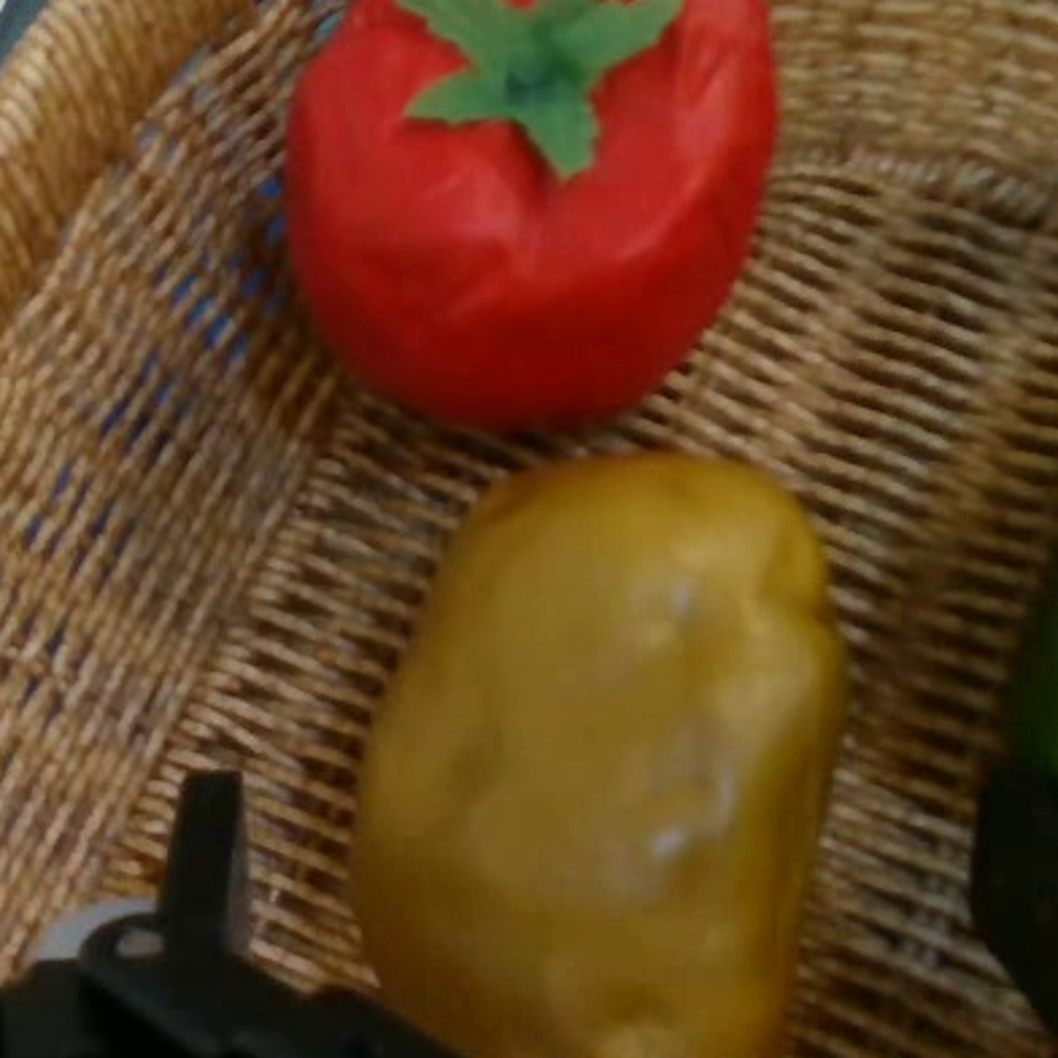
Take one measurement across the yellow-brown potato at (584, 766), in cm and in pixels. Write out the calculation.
Actual span ~ 5.6 cm
Edge pixels: (371, 726), (825, 811)
Span in pixels = sqrt((825 - 371)**2 + (811 - 726)**2) = 462 px
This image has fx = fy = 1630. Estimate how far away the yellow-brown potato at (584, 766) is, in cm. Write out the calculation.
Depth = focal length * actual span / span in pixels = 1630 * 5.6 / 462 = 19.8 cm
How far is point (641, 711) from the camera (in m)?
0.195
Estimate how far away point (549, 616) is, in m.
0.201
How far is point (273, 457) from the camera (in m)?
0.269
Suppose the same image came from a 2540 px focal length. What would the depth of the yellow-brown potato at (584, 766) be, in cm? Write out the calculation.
Depth = focal length * actual span / span in pixels = 2540 * 5.6 / 462 = 30.8 cm
